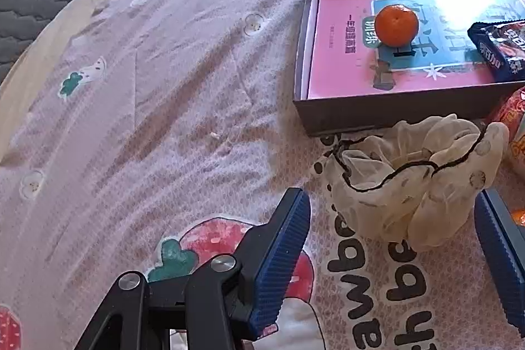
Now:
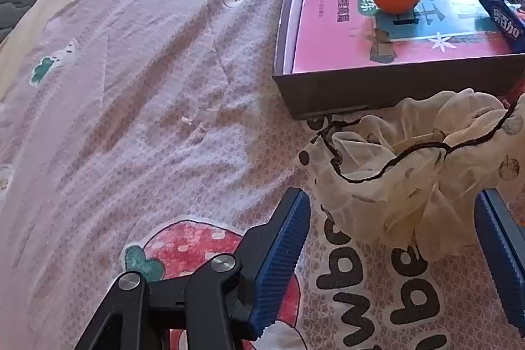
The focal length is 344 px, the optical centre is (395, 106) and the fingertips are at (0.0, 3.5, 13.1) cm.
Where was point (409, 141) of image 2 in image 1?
[403, 158]
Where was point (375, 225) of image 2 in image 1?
[377, 224]
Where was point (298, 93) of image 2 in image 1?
[313, 115]
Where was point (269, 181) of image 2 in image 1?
[288, 187]
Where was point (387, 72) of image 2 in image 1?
[387, 99]
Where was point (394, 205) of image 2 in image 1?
[392, 209]
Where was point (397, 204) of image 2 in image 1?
[394, 208]
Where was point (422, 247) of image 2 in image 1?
[412, 241]
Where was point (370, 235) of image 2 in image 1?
[373, 232]
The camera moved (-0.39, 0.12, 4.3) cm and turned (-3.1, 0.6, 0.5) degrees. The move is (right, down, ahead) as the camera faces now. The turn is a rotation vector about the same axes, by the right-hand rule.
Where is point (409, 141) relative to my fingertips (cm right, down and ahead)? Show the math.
Same point in image 1: (403, 158)
Lens distortion: small
Without the rotation = (403, 158) rotated by (3.1, -0.6, -0.5) degrees = (400, 139)
Parallax in x = 400 - 409 = -9 px, too small to triangulate
Depth: about 16.2 cm
Right of the camera = (x - centre x) * depth / focal length = (409 - 395) * 16.2 / 344 = 0.7 cm
Down from the camera = (y - centre y) * depth / focal length = (141 - 106) * 16.2 / 344 = 1.6 cm
Offset = (right, down, depth) - fingertips = (0.7, 1.6, 16.2) - (0.0, 3.5, 13.1) = (0.7, -1.9, 3.1) cm
Is that point where the fingertips would close? no
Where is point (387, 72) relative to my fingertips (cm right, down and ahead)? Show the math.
Same point in image 1: (387, 99)
Lens distortion: small
Without the rotation = (387, 99) rotated by (3.1, -0.6, -0.5) degrees = (383, 80)
Parallax in y = 80 - 72 = 8 px, too small to triangulate
Depth: about 18.6 cm
Right of the camera = (x - centre x) * depth / focal length = (387 - 395) * 18.6 / 344 = -0.4 cm
Down from the camera = (y - centre y) * depth / focal length = (72 - 106) * 18.6 / 344 = -1.8 cm
Offset = (right, down, depth) - fingertips = (-0.4, -1.8, 18.6) - (0.0, 3.5, 13.1) = (-0.4, -5.3, 5.5) cm
Is that point where the fingertips would close? no
